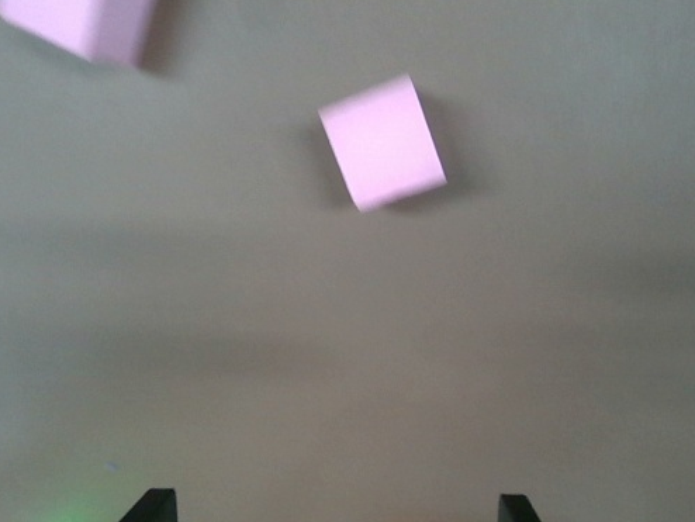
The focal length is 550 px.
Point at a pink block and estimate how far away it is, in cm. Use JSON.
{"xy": [383, 145], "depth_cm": 33.5}
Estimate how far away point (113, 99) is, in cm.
40.0
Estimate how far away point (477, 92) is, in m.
0.38
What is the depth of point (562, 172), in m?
0.39
